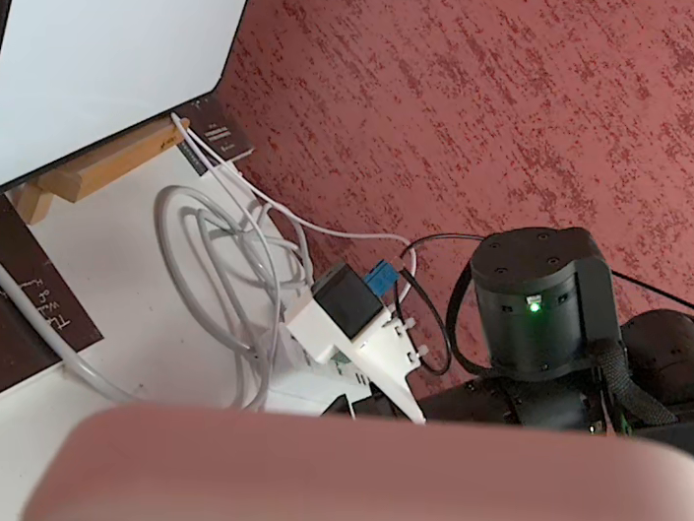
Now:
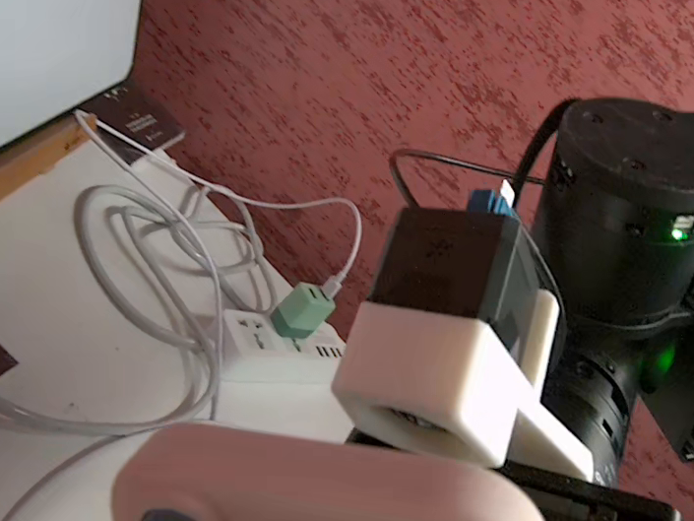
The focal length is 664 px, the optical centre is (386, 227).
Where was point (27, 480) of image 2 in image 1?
hidden
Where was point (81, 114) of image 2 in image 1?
[176, 118]
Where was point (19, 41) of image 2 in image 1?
[146, 44]
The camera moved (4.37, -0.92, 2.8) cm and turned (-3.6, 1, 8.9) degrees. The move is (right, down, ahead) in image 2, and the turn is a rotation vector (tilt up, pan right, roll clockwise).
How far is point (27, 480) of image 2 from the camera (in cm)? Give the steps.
Same point in image 1: hidden, so can't triangulate
Depth ~ 37.4 cm
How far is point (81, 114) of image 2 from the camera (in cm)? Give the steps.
Same point in image 1: (176, 118)
Lens distortion: small, but non-square pixels can throw off triangulation
Depth ~ 56.1 cm
